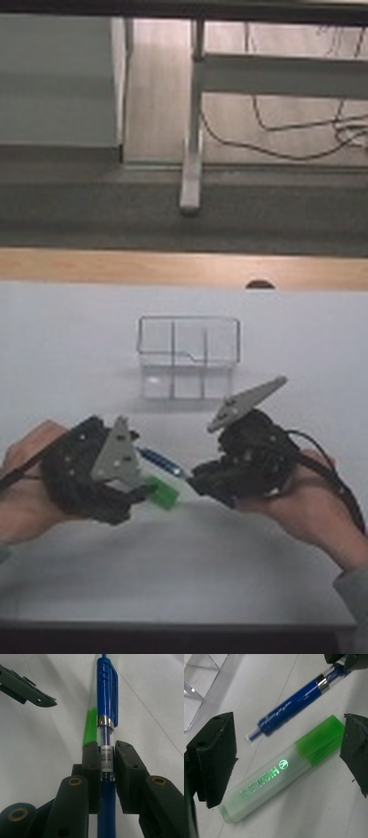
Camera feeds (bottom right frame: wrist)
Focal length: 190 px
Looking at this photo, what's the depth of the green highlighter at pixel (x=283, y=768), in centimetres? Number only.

15.1

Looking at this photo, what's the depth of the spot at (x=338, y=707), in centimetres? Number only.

17.0

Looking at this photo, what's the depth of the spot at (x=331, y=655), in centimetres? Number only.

12.1

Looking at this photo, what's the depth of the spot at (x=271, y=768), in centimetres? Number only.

15.4

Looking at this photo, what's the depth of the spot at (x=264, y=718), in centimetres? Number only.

11.5

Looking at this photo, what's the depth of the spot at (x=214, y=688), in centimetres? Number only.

22.1

